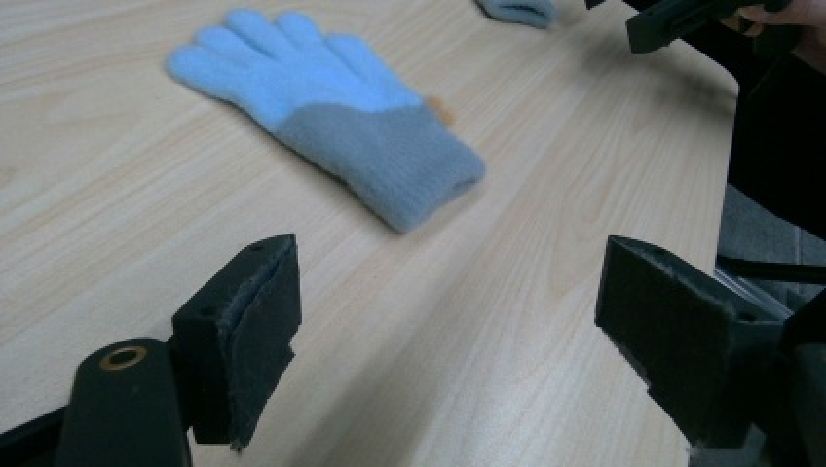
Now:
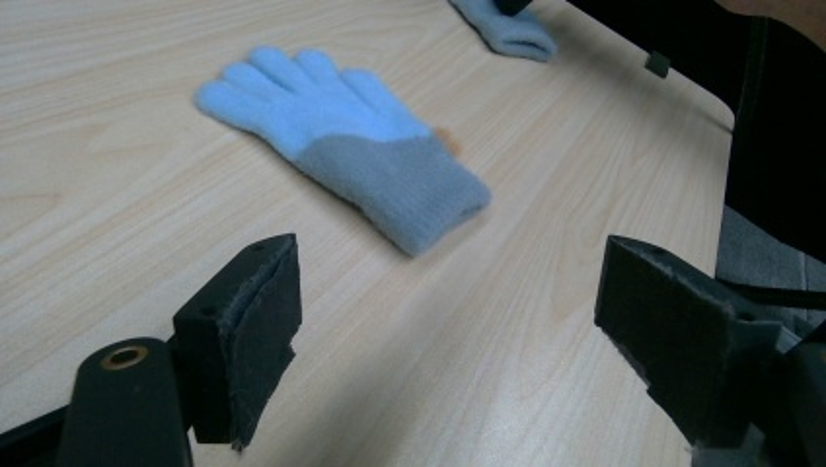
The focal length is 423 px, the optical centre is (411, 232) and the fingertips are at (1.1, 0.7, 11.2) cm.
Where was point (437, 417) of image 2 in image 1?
[428, 402]
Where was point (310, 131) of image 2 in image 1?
[292, 100]
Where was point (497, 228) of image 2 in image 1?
[492, 202]
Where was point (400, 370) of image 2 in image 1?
[389, 353]
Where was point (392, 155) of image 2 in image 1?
[380, 125]
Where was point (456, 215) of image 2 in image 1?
[449, 188]
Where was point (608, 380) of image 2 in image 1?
[607, 360]
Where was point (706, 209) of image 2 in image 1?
[708, 185]
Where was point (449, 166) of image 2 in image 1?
[440, 137]
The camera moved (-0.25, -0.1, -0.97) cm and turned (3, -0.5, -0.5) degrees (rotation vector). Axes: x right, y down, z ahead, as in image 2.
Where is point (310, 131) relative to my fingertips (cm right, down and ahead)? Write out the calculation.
Same point in image 1: (292, 100)
Lens distortion: small, but the parallax is too slight for a reliable depth
Estimated depth: about 18.0 cm
Right of the camera = (x - centre x) * depth / focal length = (310 - 411) * 18.0 / 423 = -4.3 cm
Down from the camera = (y - centre y) * depth / focal length = (131 - 232) * 18.0 / 423 = -4.3 cm
From the fingertips = (right, down, depth) - fingertips = (-4.3, -4.3, 18.0) - (1.1, 0.7, 11.2) = (-5.4, -5.0, 6.8) cm
Would closing now pinch that exact spot? no
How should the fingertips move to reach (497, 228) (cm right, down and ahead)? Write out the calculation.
Same point in image 1: (492, 202)
Lens distortion: small
Without the rotation = (492, 202) rotated by (-3, 0.5, 0.5) degrees = (496, 225)
Parallax in y = 225 - 228 = -3 px, too small to triangulate
Estimated depth: about 19.7 cm
Right of the camera = (x - centre x) * depth / focal length = (497 - 411) * 19.7 / 423 = 4.0 cm
Down from the camera = (y - centre y) * depth / focal length = (228 - 232) * 19.7 / 423 = -0.2 cm
From the fingertips = (right, down, depth) - fingertips = (4.0, -0.2, 19.7) - (1.1, 0.7, 11.2) = (2.9, -0.9, 8.5) cm
Would closing now pinch that exact spot? no
